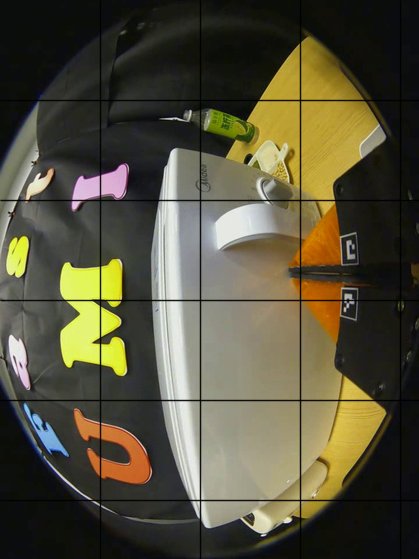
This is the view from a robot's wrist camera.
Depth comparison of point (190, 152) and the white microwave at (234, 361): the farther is point (190, 152).
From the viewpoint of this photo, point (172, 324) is 96 millimetres away.
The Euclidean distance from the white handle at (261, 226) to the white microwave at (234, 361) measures 81 millimetres.
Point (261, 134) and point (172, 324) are 462 millimetres apart.
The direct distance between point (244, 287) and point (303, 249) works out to 54 millimetres.
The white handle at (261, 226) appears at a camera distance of 102 millimetres.
